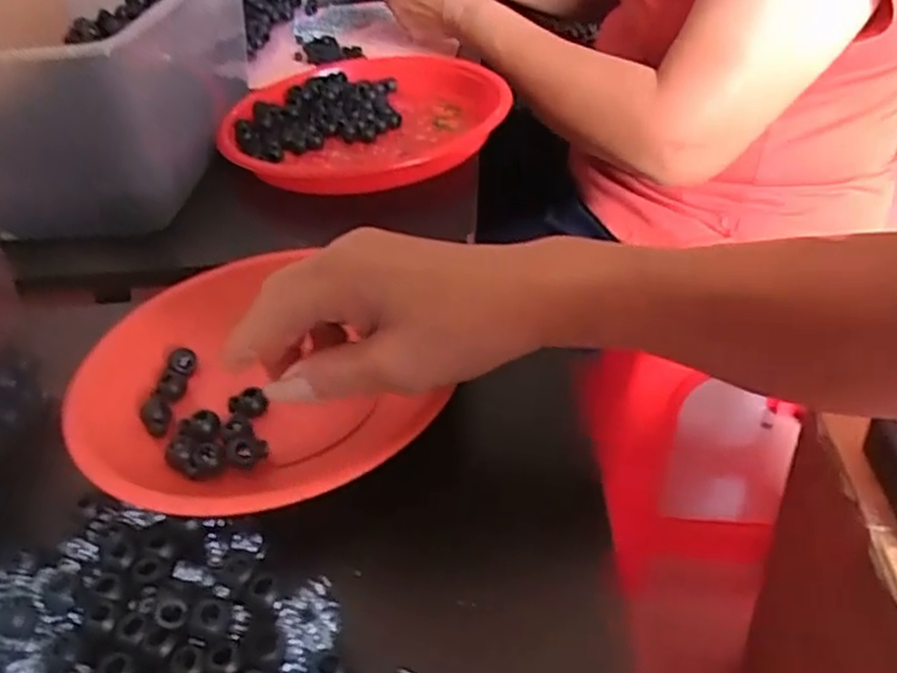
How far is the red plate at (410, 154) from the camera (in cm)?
67.6
